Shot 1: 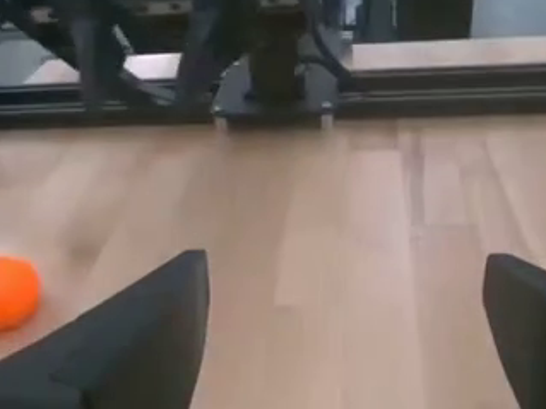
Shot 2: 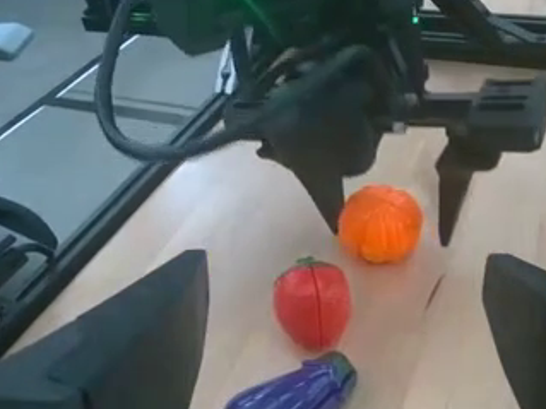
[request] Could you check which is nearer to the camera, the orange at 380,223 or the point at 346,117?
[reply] The point at 346,117
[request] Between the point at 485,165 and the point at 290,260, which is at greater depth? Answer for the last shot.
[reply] The point at 290,260
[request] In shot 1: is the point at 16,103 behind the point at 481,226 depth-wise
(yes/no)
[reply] Yes
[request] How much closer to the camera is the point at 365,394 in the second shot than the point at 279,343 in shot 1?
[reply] 6.1 cm
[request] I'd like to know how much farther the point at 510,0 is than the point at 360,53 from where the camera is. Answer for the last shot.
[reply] 34.2 cm
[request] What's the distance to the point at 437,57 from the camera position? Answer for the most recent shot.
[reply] 54.2 cm
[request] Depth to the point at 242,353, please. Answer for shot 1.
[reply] 34.7 cm
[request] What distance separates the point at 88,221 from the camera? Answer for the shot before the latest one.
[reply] 47.3 cm
